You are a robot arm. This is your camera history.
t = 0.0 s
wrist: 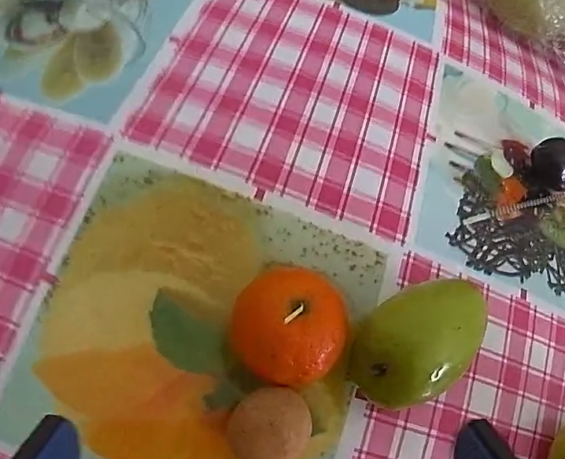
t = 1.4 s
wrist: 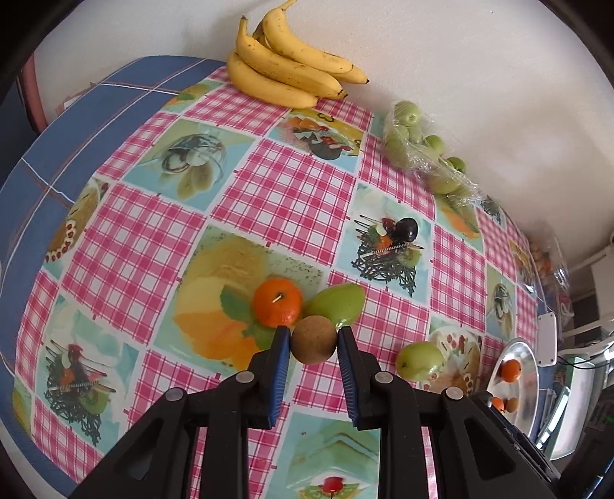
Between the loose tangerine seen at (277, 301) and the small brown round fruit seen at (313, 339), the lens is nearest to the small brown round fruit.
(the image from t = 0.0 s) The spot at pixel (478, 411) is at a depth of 17.2 centimeters.
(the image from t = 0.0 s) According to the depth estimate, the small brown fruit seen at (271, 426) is 13.6 centimeters from the camera.
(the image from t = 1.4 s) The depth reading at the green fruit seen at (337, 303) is 17.6 centimeters.
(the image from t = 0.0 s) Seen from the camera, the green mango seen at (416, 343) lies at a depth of 14.2 centimeters.
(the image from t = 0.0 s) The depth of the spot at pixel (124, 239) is 17.0 centimeters.
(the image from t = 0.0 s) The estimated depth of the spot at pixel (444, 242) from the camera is 20.0 centimeters.
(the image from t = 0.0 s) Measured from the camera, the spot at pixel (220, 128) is 19.9 centimeters away.
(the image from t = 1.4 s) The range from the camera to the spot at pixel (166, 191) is 19.4 centimeters.
